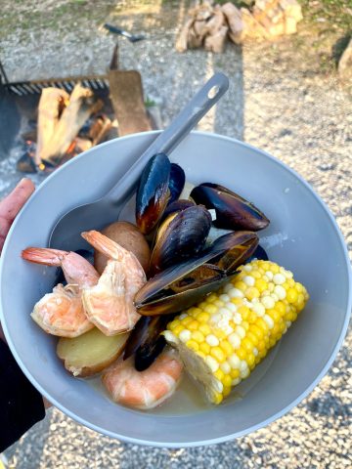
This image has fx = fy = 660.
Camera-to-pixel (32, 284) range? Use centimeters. 39.3 cm
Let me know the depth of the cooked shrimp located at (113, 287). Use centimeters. 37.3 cm
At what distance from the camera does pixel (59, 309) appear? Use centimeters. 37.0 cm
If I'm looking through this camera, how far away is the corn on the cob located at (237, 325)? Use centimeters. 38.6 cm
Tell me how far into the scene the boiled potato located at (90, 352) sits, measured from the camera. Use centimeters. 38.0 cm
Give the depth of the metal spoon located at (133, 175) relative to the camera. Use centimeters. 42.5 cm
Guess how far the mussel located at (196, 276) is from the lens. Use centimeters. 38.2 cm
